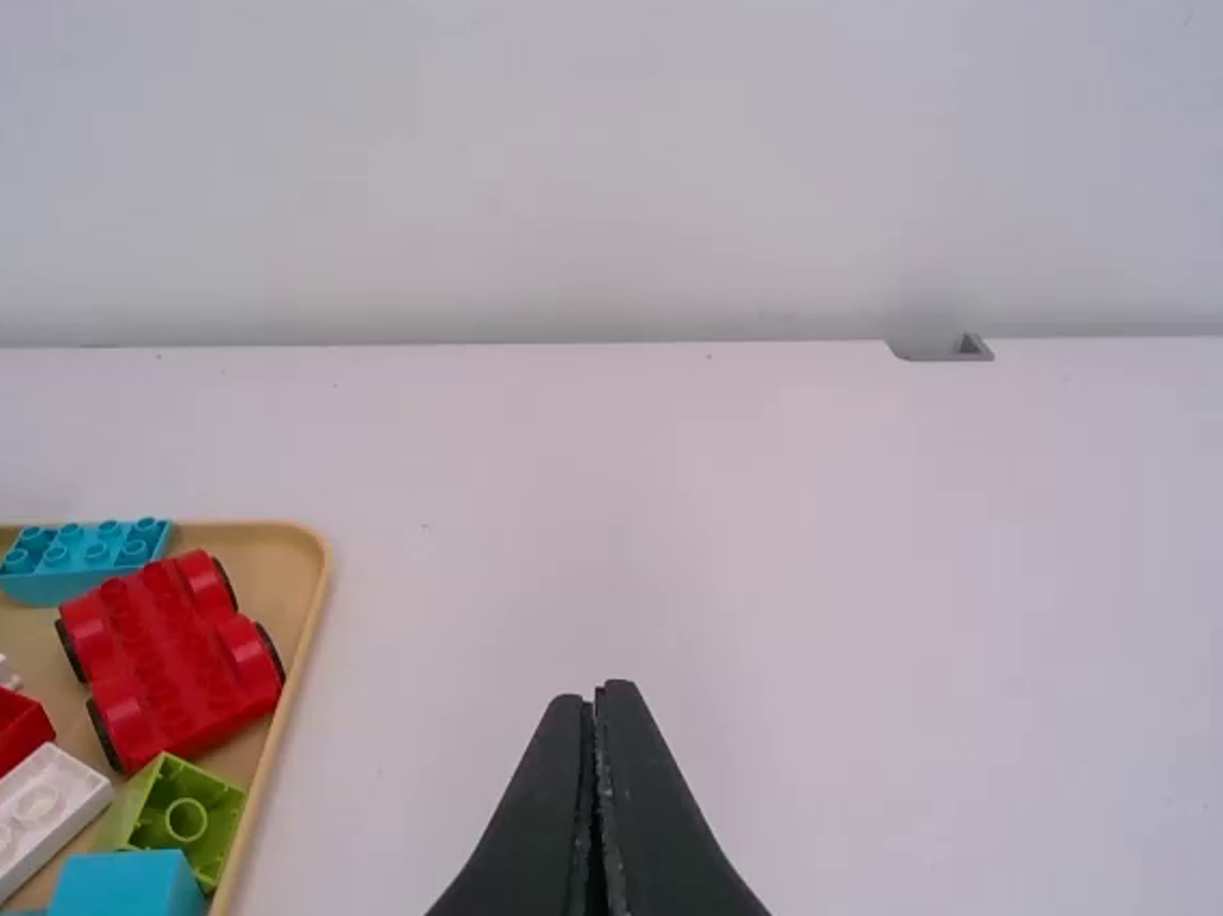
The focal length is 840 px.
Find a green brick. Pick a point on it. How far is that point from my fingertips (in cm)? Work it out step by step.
Where the fingertips would meet: pixel (596, 734), depth: about 9.5 cm
Green brick: pixel (183, 820), depth: about 26.0 cm
Forward = object depth - fingertip depth = 26.0 - 9.5 = 16.5 cm
Right of the fingertips: about -12.8 cm
Down from the fingertips: about 8.8 cm
Straight-line distance = sqrt(forward^2 + right^2 + down^2) = sqrt(16.5^2 + (-12.8)^2 + 8.8^2) = 22.7 cm
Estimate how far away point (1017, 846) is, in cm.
27.5
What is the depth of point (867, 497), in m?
0.428
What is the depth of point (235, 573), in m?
0.375
